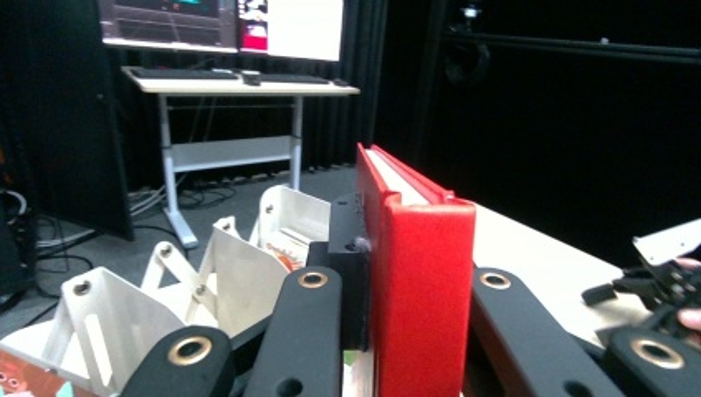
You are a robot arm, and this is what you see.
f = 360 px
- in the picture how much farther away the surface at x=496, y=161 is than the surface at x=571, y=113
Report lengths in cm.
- 27 centimeters.
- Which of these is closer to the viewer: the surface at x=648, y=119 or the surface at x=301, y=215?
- The surface at x=301, y=215.
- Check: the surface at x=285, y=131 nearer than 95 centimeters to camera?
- No.
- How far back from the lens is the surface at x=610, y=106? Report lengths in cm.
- 124 centimeters.
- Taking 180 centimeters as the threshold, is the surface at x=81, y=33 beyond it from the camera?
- No.
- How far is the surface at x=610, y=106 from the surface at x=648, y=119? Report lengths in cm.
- 12 centimeters.
